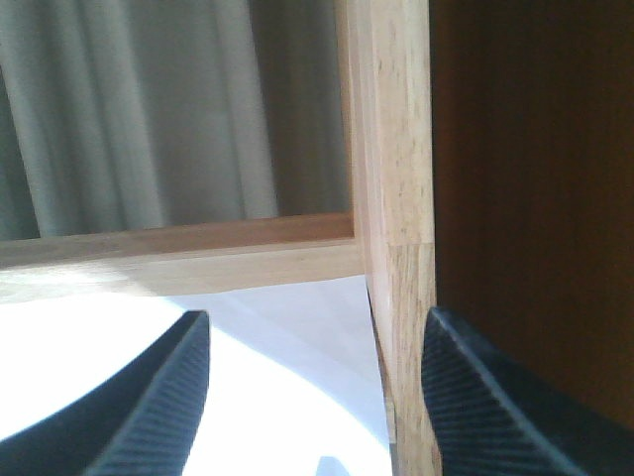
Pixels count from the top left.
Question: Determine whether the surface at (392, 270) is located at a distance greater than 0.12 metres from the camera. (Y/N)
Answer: Y.

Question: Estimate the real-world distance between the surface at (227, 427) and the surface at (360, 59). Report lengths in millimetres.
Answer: About 173 millimetres.

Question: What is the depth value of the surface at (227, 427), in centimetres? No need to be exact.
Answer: About 23 centimetres.

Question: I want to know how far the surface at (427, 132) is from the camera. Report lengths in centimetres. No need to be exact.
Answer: About 15 centimetres.

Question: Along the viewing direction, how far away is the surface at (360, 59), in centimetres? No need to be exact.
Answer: About 18 centimetres.

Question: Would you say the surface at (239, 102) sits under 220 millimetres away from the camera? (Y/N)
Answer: N.

